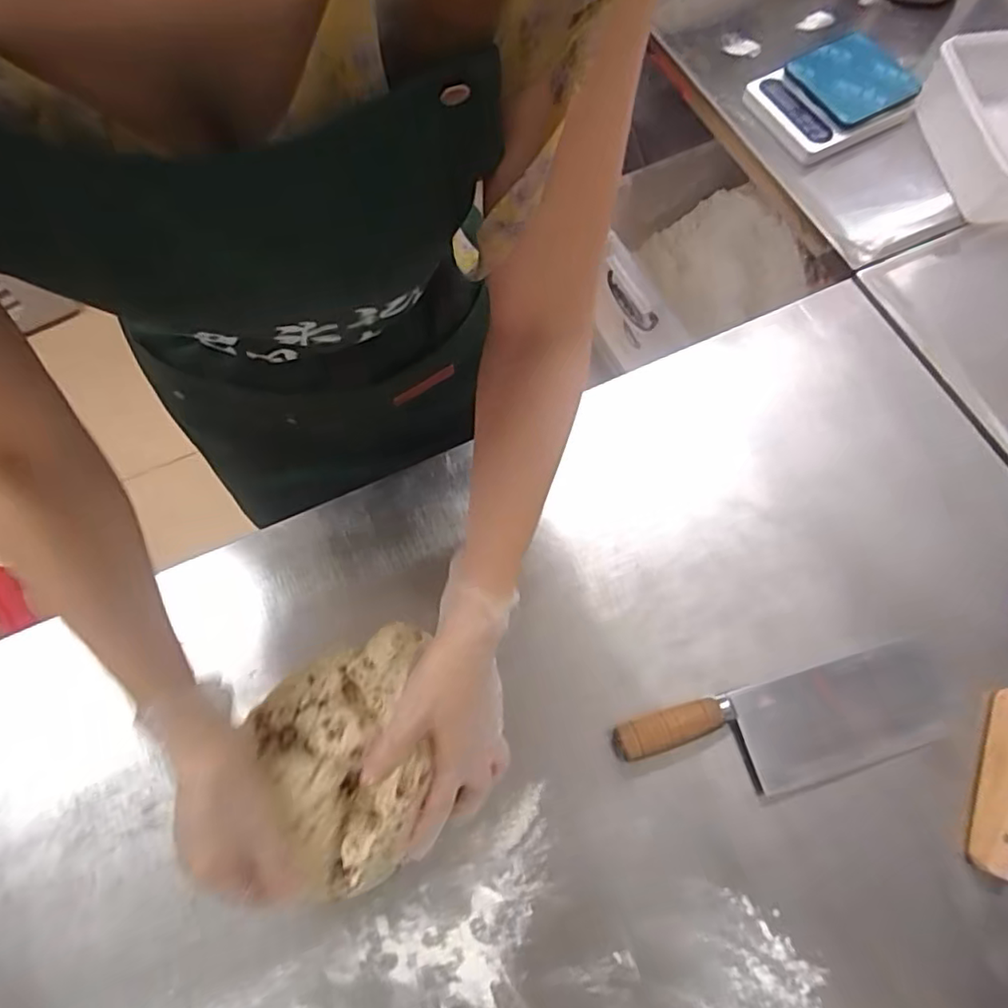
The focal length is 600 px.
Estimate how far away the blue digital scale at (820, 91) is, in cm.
74.7
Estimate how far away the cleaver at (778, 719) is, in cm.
51.2
